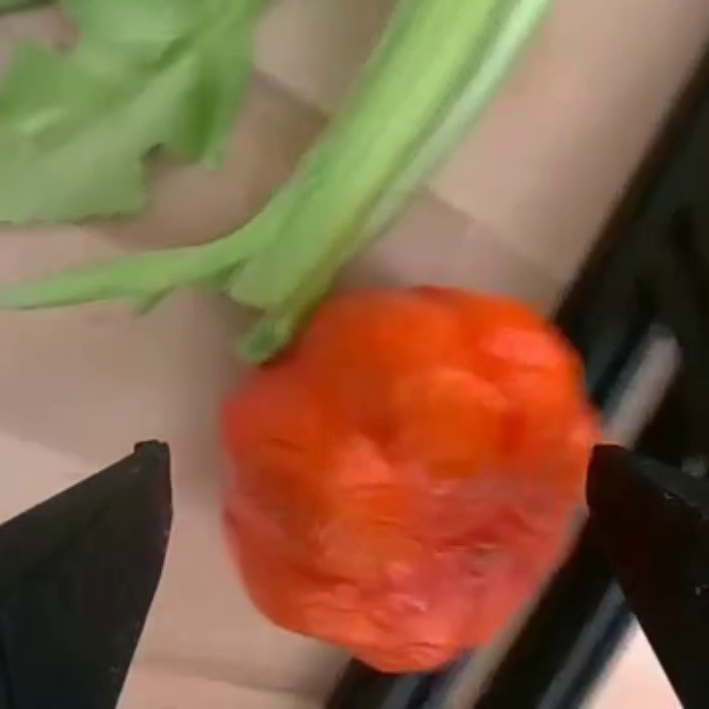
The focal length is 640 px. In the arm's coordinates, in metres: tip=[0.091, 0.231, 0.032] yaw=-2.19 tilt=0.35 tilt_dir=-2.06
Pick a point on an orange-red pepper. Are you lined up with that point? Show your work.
Orange-red pepper: at (398, 473)
Where the gripper would land: (383, 455)
Gap right in the picture ~ 0.003 m
Gap up in the picture ~ -0.004 m
Picture right, in the arm's axes = (cos(yaw), sin(yaw)) = (cos(-2.19), sin(-2.19)) = (-0.580, -0.814)
Picture up, in the arm's axes = (-sin(yaw), cos(yaw)) = (0.814, -0.580)
Move = gap right * picture right + gap up * picture up = 0.003 * (-0.580, -0.814) + (-0.004) * (0.814, -0.580) = (-0.005, 0.000) m
Goal = tip + move = (0.091, 0.231) + (-0.005, 0.000) = (0.086, 0.231) m
Length of the move = sqrt((-0.005)**2 + 0.000**2) = 0.005 m
Lined up (within 0.02 m)? 0.005 < 0.02, so yes
